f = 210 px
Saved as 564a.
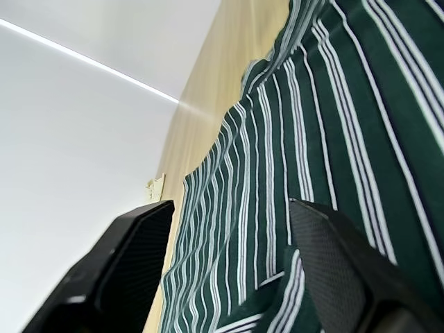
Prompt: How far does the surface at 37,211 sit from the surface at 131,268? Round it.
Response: 29in

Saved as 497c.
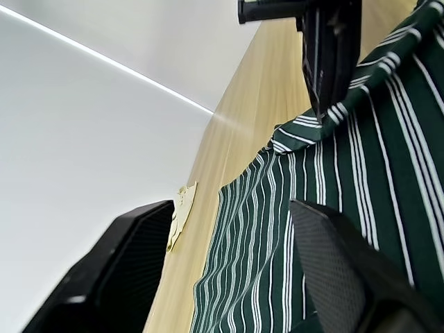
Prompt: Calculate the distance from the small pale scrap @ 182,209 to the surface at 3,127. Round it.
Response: 22in

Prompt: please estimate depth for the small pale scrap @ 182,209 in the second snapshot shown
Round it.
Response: 28in

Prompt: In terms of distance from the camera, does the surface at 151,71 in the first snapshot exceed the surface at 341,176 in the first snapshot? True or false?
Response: true

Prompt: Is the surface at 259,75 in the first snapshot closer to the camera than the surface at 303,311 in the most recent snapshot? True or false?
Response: false

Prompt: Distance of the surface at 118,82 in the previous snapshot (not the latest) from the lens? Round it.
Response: 33in

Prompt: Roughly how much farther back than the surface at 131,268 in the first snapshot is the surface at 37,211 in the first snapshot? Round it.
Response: 21in

